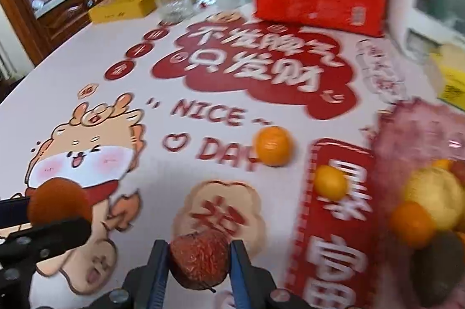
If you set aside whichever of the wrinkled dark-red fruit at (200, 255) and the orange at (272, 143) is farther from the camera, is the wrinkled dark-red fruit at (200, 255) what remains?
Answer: Yes.
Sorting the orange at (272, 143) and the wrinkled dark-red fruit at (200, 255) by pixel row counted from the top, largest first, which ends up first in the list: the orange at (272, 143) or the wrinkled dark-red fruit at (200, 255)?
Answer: The wrinkled dark-red fruit.
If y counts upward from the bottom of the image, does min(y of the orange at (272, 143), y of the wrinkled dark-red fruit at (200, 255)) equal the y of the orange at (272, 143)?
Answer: No.
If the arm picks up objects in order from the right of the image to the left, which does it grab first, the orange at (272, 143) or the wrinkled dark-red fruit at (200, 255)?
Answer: The orange.
